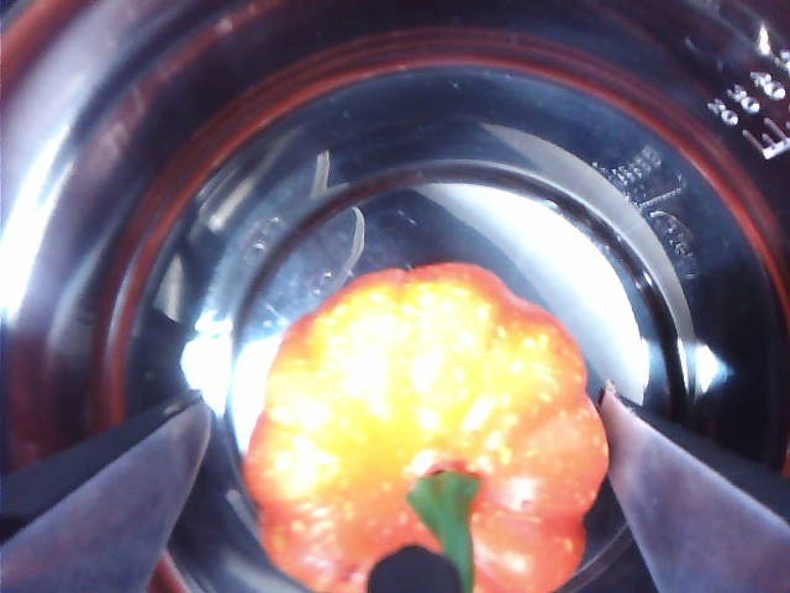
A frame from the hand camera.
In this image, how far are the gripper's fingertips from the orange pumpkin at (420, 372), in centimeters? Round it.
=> 4
